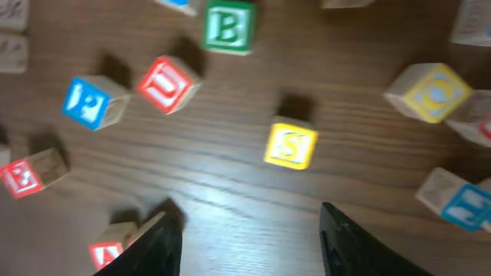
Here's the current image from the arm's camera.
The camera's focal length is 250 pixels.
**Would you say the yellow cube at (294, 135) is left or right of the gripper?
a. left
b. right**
b. right

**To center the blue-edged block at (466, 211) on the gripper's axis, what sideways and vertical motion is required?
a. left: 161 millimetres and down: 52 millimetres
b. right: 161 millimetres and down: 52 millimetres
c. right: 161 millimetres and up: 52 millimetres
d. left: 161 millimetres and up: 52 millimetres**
b. right: 161 millimetres and down: 52 millimetres

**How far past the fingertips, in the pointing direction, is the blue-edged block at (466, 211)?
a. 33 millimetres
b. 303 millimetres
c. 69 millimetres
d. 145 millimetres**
c. 69 millimetres

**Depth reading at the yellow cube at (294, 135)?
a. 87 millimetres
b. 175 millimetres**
b. 175 millimetres

